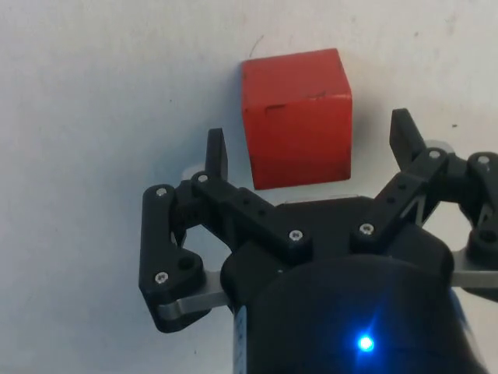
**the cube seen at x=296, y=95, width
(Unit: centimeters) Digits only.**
4.8

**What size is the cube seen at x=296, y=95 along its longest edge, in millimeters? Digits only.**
67

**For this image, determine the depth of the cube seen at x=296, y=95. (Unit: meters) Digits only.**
0.212

